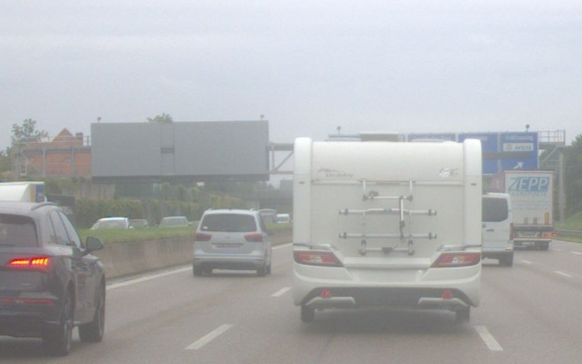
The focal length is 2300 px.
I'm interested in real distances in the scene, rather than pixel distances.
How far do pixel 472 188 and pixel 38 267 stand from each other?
766 cm

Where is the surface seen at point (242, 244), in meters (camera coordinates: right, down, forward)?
(-1.19, 1.53, 56.42)

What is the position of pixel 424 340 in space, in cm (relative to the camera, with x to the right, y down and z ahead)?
(164, 194, 2826)

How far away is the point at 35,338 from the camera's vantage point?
22.5 m

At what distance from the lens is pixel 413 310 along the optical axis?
31.4 meters

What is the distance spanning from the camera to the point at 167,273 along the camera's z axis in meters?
56.6

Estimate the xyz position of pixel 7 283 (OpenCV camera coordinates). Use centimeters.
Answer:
(-272, 97, 2220)

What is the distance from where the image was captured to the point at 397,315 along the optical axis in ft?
103

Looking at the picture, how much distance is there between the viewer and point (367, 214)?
28367 mm

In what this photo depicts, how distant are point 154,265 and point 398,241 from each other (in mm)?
30533

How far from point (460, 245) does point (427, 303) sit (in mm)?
815

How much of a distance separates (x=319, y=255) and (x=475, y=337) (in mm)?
2278

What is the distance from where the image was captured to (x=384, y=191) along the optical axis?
28440mm

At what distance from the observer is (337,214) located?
93.5ft

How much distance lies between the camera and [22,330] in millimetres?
22162

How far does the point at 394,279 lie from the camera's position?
2854 cm
